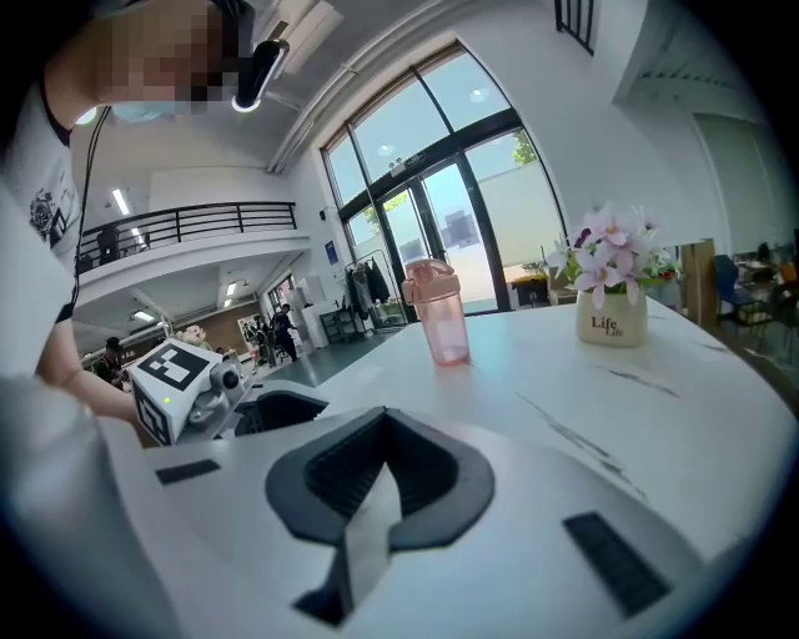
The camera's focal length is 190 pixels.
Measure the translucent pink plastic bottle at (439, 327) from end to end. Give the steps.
Real size ≈ 17.5 cm
Edge pixels: (426, 260), (447, 365)
Apparent size = √((447 - 426)² + (365 - 260)²) = 107 px
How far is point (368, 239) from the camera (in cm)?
338.8
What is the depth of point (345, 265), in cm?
353.4
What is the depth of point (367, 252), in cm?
348.6
